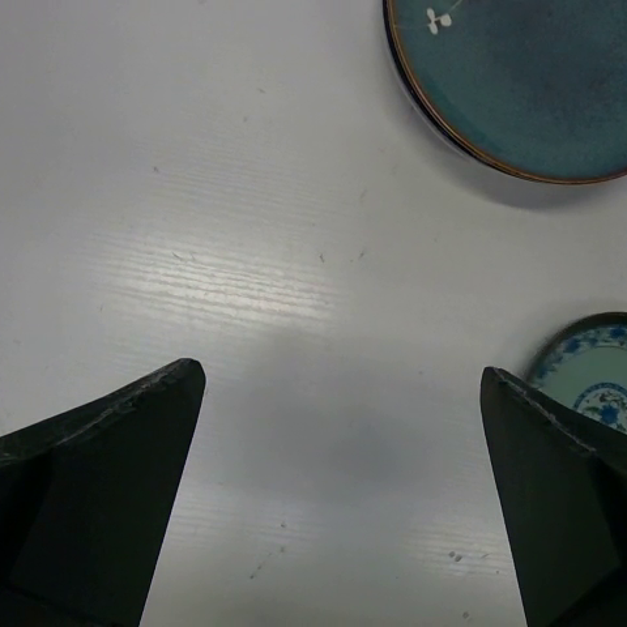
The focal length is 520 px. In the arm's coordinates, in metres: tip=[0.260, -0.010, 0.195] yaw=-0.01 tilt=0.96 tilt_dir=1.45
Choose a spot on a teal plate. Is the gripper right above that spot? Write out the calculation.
Teal plate: at (551, 90)
Spot straight below the gripper: (304, 363)
Error right in the image: about 0.155 m
Error up in the image: about 0.179 m
Image right, in the arm's axes = (cos(yaw), sin(yaw)) = (cos(-0.01), sin(-0.01)) = (1.000, -0.010)
Image up, in the arm's axes = (-sin(yaw), cos(yaw)) = (0.010, 1.000)
Move = error right * image right + error up * image up = 0.155 * (1.000, -0.010) + 0.179 * (0.010, 1.000) = (0.157, 0.177) m
New position = tip + move = (0.260, -0.010) + (0.157, 0.177) = (0.417, 0.167) m
Distance to move = sqrt(0.157^2 + 0.177^2) = 0.237 m
Lined up (within 0.02 m)? 0.237 >= 0.02, so no
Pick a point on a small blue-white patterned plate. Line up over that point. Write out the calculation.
Small blue-white patterned plate: at (618, 369)
Spot straight below the gripper: (304, 363)
Error right in the image: about 0.219 m
Error up in the image: about -0.003 m
Image right, in the arm's axes = (cos(yaw), sin(yaw)) = (cos(-0.01), sin(-0.01)) = (1.000, -0.010)
Image up, in the arm's axes = (-sin(yaw), cos(yaw)) = (0.010, 1.000)
Move = error right * image right + error up * image up = 0.219 * (1.000, -0.010) + (-0.003) * (0.010, 1.000) = (0.219, -0.005) m
New position = tip + move = (0.260, -0.010) + (0.219, -0.005) = (0.479, -0.015) m
Distance to move = sqrt(0.219^2 + (-0.005)^2) = 0.219 m
Lined up already (within 0.02 m)? 0.219 >= 0.02, so no
